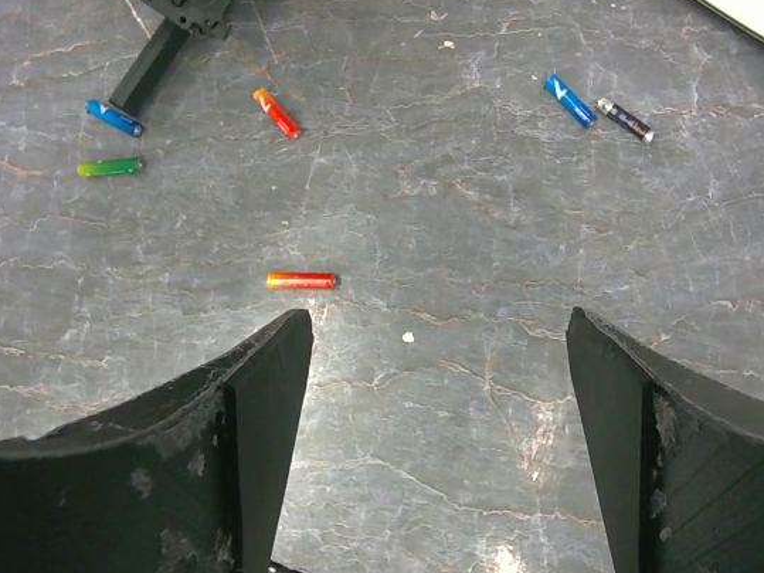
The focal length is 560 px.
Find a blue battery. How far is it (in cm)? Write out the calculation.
Location: (559, 91)
Edges: (547, 78), (591, 122)
Apparent size = √((591 − 547)² + (122 − 78)²) = 62 px
Physical size ≈ 4.2 cm
Depth = focal length × physical size / apparent size = 560 × 4.2 / 62 = 37.9 cm
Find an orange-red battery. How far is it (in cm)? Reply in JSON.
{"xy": [264, 98], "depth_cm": 37.5}
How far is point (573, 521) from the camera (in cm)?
32.0
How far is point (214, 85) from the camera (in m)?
0.391
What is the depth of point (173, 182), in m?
0.378
